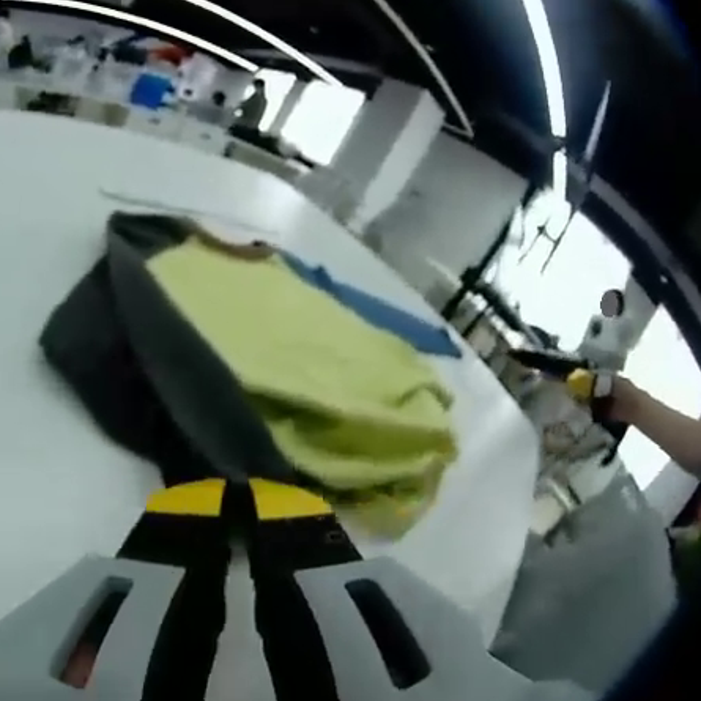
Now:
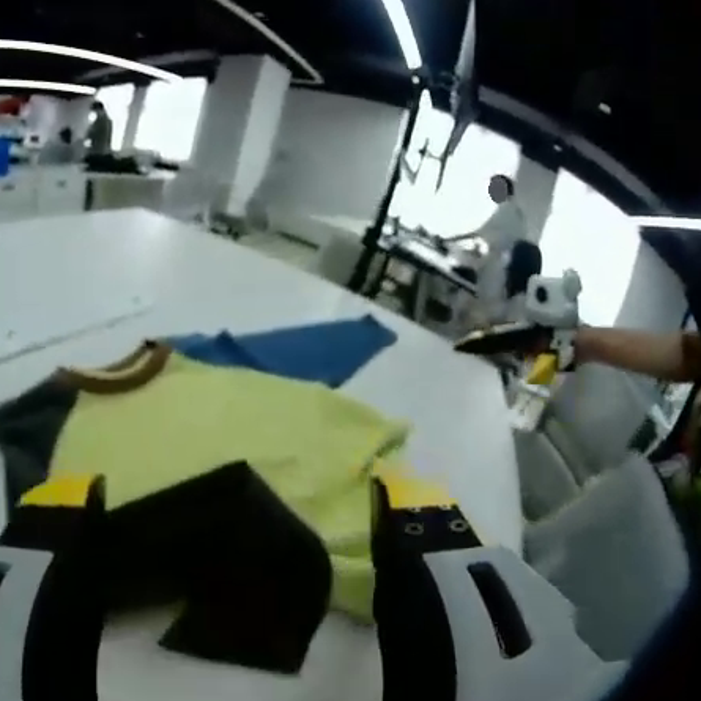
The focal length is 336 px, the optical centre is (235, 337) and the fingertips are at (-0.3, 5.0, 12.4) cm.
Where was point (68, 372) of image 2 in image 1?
[189, 220]
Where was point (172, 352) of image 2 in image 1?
[275, 253]
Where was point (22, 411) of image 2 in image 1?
[139, 223]
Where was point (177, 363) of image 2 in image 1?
[276, 261]
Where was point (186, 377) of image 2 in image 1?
[281, 273]
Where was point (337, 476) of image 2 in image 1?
[379, 387]
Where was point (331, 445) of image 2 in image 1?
[382, 368]
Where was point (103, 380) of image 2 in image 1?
[214, 238]
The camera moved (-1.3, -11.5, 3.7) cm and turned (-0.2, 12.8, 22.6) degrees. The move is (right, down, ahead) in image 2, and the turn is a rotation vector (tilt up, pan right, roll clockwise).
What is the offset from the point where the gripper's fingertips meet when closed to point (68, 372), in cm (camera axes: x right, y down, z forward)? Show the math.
Same point in image 1: (189, 220)
Lens distortion: too large to triangulate
Depth ≈ 28.6 cm
Right of the camera ≈ -15.6 cm
Down from the camera ≈ 3.3 cm
From the fingertips = (right, down, depth) - fingertips = (-15.6, 3.3, 28.6) - (-0.3, 5.0, 12.4) = (-15.3, -1.7, 16.2) cm
Between the fingers? no
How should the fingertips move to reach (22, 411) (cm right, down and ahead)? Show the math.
Same point in image 1: (139, 223)
Lens distortion: too large to triangulate
Depth ≈ 23.8 cm
Right of the camera ≈ -18.0 cm
Down from the camera ≈ 6.3 cm
From the fingertips = (right, down, depth) - fingertips = (-18.0, 6.3, 23.8) - (-0.3, 5.0, 12.4) = (-17.7, 1.3, 11.4) cm
Between the fingers? no
